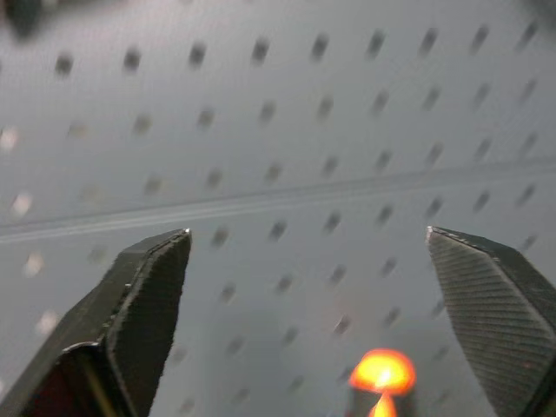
[INFO] the spot at pixel (264, 175) camera depth: 16.6 centimetres
[INFO] camera-to-spot at pixel (82, 133) distance: 15.2 centimetres
[INFO] depth diff the spot at pixel (170, 195) - the spot at pixel (160, 350): 8.5 centimetres
[INFO] the spot at pixel (267, 218) distance from lens: 16.9 centimetres
[INFO] est. distance the spot at pixel (160, 350) to the spot at pixel (170, 195): 9.7 centimetres
[INFO] depth to the spot at pixel (278, 80): 16.0 centimetres
